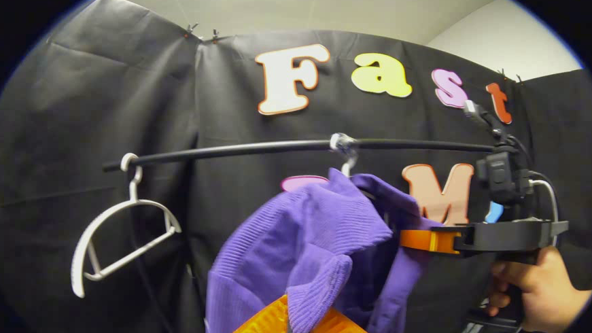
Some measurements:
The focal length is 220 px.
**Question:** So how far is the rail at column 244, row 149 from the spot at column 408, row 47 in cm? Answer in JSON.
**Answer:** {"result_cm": 89.3}

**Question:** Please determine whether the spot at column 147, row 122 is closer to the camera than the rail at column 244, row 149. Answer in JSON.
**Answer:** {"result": false}

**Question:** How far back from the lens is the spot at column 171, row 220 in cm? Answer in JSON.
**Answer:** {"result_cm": 44.9}

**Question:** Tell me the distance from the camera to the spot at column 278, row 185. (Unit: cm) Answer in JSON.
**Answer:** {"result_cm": 65.4}

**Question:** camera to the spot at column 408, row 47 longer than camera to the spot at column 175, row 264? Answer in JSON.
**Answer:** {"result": true}

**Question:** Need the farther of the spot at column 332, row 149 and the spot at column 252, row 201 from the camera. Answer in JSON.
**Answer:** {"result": "spot at column 252, row 201"}

